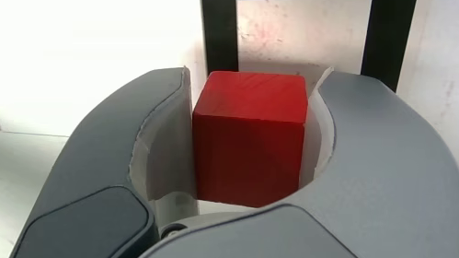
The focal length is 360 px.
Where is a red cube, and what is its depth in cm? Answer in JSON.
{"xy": [236, 150], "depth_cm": 12.5}
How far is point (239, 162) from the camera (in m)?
0.127
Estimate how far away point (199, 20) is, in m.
0.186
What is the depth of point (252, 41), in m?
0.185
